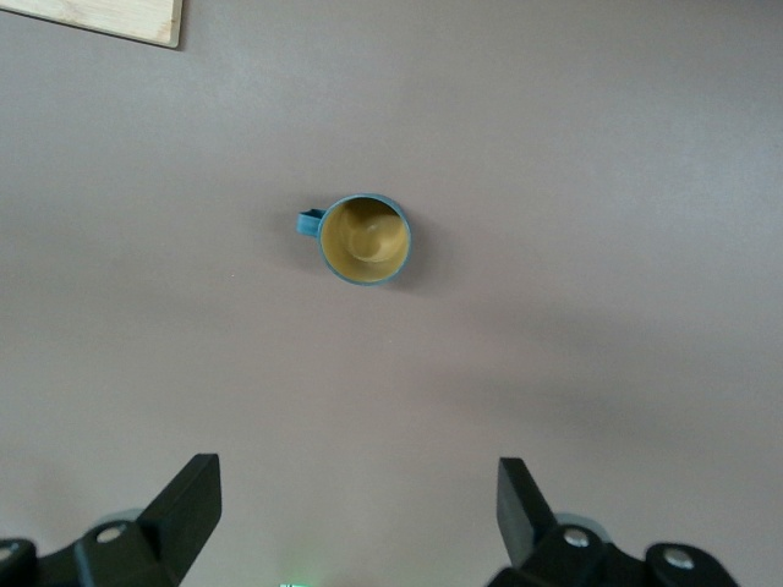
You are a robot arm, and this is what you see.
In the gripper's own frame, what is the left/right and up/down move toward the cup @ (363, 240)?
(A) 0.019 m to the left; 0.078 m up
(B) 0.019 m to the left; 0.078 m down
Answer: A
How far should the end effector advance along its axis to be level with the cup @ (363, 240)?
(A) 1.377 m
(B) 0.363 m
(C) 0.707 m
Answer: B
